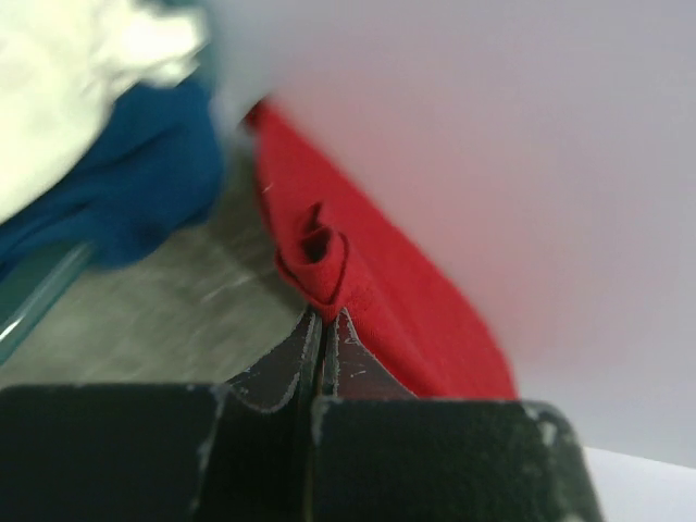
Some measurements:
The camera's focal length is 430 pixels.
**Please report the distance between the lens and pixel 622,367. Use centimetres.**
56.4 cm

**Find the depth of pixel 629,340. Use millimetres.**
511 mm

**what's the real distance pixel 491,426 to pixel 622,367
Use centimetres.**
65.4 cm

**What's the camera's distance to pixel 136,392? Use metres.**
0.034 m

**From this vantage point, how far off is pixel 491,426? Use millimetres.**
32 mm

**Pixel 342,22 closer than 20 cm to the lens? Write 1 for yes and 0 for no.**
0

